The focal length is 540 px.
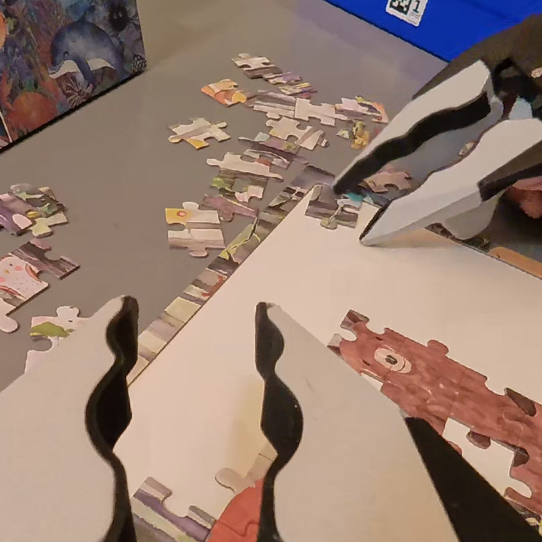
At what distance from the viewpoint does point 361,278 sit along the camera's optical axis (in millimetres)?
310

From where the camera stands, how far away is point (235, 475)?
201 millimetres

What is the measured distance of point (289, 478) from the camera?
0.079m

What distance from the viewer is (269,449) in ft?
0.701

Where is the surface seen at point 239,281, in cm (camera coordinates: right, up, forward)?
(-1.8, -0.8, 28.6)

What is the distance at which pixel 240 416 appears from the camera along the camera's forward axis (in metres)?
0.223

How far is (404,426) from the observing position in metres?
0.093

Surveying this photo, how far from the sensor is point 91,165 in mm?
337

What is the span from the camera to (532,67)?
1.043ft

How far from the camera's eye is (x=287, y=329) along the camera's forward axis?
121 mm
